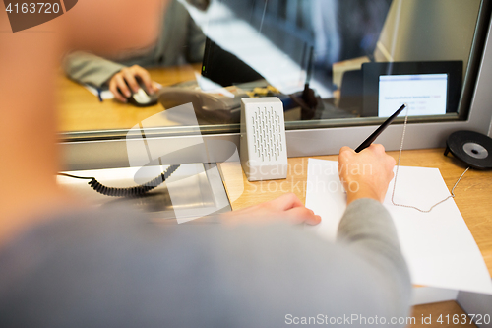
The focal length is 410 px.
From the camera's viewpoint, the farther of the black pen at (x=380, y=130) and the spot at (x=338, y=106) is the spot at (x=338, y=106).
From the camera's viewpoint, the farther of the spot at (x=370, y=162) and the spot at (x=301, y=1) is the spot at (x=301, y=1).
From the look of it, the spot at (x=101, y=31) is 12 inches from the camera.
The black pen at (x=380, y=130) and the spot at (x=370, y=162) are 2 inches apart.
